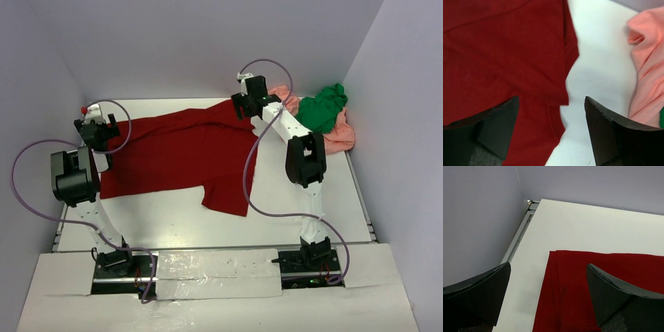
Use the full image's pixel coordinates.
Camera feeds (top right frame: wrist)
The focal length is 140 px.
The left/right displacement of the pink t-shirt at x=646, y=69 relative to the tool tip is 15.7 centimeters right.
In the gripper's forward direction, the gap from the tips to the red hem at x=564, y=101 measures 4.3 centimeters.
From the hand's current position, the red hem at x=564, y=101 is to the right.
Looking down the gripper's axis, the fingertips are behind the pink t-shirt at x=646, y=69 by 8.2 centimeters.
